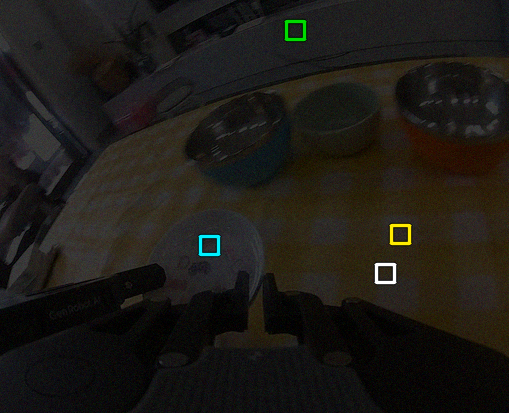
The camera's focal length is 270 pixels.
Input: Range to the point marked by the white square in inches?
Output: 7.6 inches
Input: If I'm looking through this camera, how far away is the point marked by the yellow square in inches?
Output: 8.1 inches
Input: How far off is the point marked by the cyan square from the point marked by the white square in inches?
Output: 5.2 inches
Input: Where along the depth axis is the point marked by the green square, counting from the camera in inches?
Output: 52.3 inches
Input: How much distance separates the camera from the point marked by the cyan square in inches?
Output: 7.5 inches
